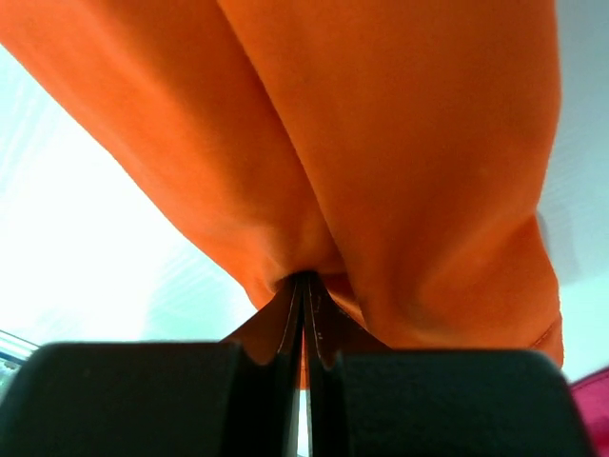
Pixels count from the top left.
Prompt: Report the depth value at the point at (20, 292). Use m.
Response: 0.236 m

Prompt: Is the point at (168, 275) in front of the point at (88, 54), as seen from the camera? Write 1 for yes and 0 for no.
Response: 0

Prompt: distance camera the point at (159, 331)
Use m.
Response: 0.241 m

Prompt: Which lies at a shorter distance from the camera: the point at (471, 110) or the point at (313, 291)?
Response: the point at (471, 110)

Prompt: What's the z-distance of the point at (358, 119) from the camera? Use m.
Response: 0.100 m

Prompt: If you stretched a string from the point at (313, 291) straight to the point at (88, 54), how long would it be? Use m.
Response: 0.092 m

